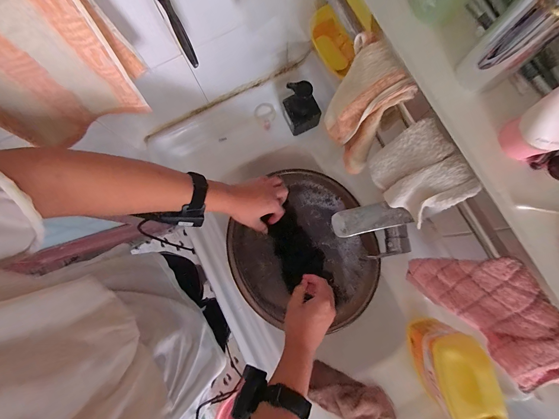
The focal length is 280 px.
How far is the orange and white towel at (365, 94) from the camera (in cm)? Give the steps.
Edges: (365, 31), (352, 174)
True size: about 20.7 cm
Apparent size = sqrt((365 - 352)^2 + (174 - 31)^2) = 144 px
Distance from the camera = focal length * true size / apparent size = 280 * 20.7 / 144 = 40.2 cm
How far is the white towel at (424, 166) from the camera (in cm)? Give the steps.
Edges: (401, 132), (450, 208)
True size: about 11.4 cm
Apparent size = sqrt((450 - 401)^2 + (208 - 132)^2) = 90 px
Distance from the camera = focal length * true size / apparent size = 280 * 11.4 / 90 = 35.5 cm
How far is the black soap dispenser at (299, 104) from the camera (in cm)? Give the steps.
Edges: (290, 82), (307, 131)
True size: about 11.4 cm
Apparent size = sqrt((307 - 290)^2 + (131 - 82)^2) = 52 px
Distance from the camera = focal length * true size / apparent size = 280 * 11.4 / 52 = 61.4 cm
